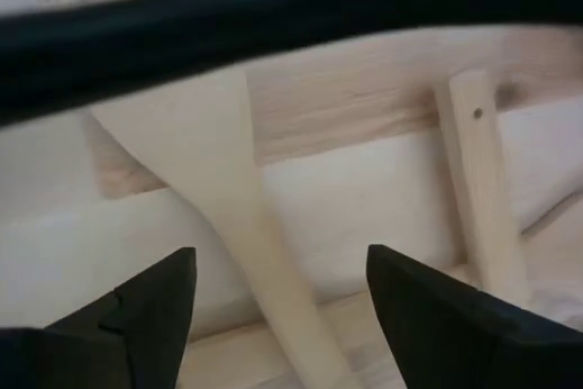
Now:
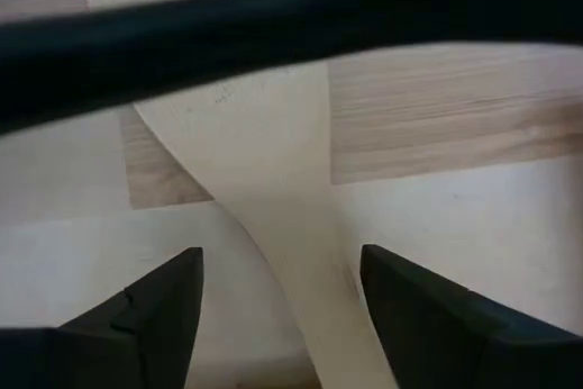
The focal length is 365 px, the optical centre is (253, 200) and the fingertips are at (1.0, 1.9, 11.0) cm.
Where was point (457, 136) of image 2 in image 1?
[346, 121]
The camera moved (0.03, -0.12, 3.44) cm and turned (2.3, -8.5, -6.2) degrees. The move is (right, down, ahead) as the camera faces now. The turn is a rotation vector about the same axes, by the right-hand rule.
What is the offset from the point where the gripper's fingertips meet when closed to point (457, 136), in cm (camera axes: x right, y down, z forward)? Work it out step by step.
In image 1: (346, 121)
Lens distortion: small
Corrected for the turn = (346, 121) rotated by (-2.3, 8.5, 6.2) degrees = (413, 146)
Shift in x = 413 - 457 = -44 px
Pixels from centre = 413 - 253 = 160 px
Depth = (focal length × move right - pixels from centre × move ahead) / shift = (365 × 0.03 - 160 × 3.44) / (-44) = (10.95 - 550.4) / (-44) = -539.45 / (-44) = 12.3 cm
Right of the camera = (x - centre x) × depth / focal length = (457 - 253) × 12.3 / 365 = 6.9 cm
Down from the camera = (y - centre y) × depth / focal length = (136 - 200) × 12.3 / 365 = -2.2 cm
Offset = (right, down, depth) - fingertips = (6.9, -2.2, 12.3) - (1.0, 1.9, 11.0) = (5.9, -4.1, 1.3) cm
Would closing now pinch that exact spot? no
